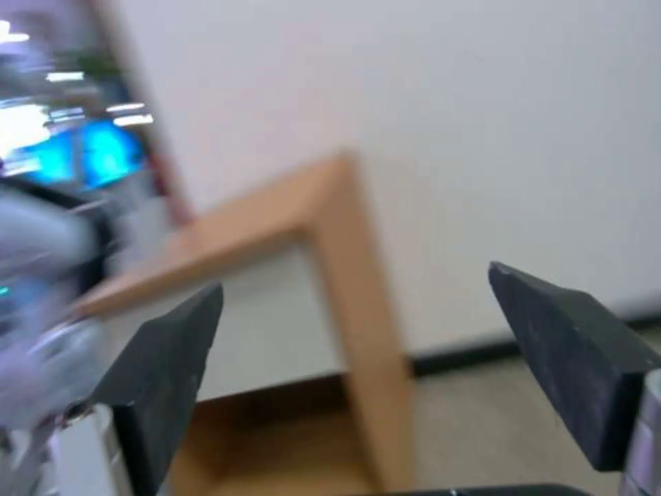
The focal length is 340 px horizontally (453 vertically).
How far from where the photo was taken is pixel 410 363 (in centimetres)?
81.8

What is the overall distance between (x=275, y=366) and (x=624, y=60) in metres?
0.674

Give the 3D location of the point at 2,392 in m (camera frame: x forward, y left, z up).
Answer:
(0.872, 0.867, -0.283)

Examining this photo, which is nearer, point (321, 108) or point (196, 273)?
point (196, 273)

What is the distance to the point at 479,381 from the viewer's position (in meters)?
0.781

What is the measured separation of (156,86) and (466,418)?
0.870 m

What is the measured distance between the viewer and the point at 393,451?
1.746ft

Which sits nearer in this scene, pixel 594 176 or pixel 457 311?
pixel 594 176

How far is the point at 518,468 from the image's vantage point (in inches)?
23.39

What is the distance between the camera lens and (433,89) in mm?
624

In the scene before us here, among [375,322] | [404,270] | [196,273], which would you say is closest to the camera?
[196,273]

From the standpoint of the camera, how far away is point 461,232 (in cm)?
69.9

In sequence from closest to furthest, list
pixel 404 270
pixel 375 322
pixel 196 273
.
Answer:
pixel 196 273, pixel 375 322, pixel 404 270

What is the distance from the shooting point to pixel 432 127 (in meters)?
0.645

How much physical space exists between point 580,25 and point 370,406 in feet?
1.882

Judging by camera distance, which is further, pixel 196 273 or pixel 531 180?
pixel 531 180

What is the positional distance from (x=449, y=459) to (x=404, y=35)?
0.612 m

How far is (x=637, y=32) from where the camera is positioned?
53.8cm

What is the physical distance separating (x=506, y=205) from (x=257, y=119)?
1.733 feet

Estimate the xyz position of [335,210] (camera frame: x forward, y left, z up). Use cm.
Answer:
(47.9, -0.5, 4.1)

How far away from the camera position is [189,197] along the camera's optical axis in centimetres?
80.7

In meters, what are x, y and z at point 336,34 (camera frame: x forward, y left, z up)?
(0.628, -0.008, 0.304)

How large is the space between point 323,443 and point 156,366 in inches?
25.97
